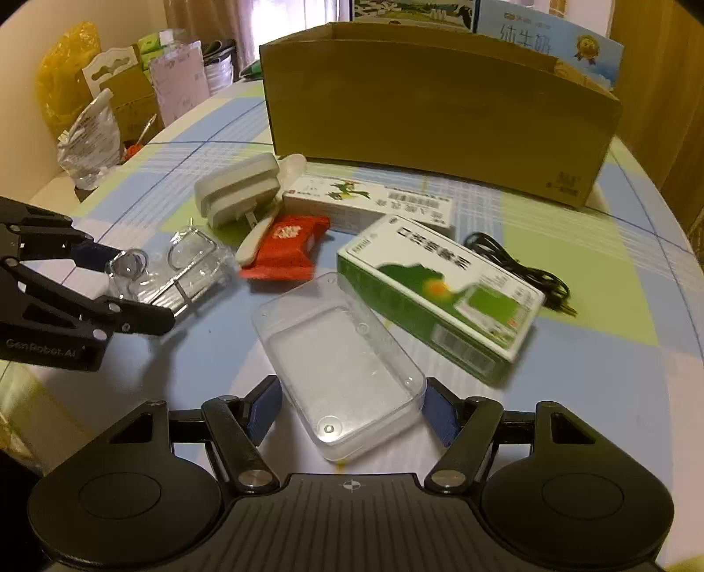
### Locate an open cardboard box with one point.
(440,110)

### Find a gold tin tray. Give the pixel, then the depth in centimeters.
There isn't a gold tin tray in this view.

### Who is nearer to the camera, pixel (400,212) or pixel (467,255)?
pixel (467,255)

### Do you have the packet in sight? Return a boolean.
true

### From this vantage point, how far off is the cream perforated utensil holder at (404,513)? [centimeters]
I don't see any cream perforated utensil holder in this image.

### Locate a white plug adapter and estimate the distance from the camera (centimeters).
(238,192), 20.9 cm

